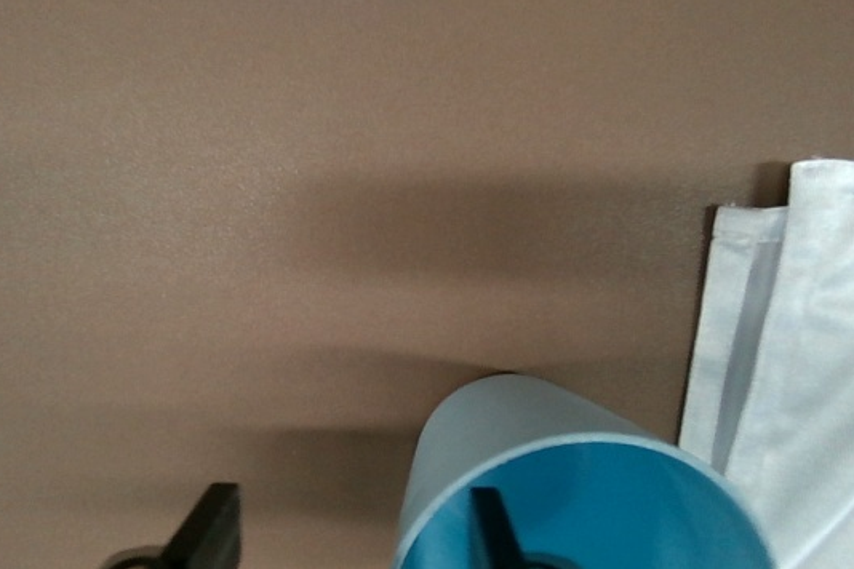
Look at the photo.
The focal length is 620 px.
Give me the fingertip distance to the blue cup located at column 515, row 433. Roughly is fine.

Approx. 7 centimetres

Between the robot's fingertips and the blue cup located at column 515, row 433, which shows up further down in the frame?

The robot's fingertips

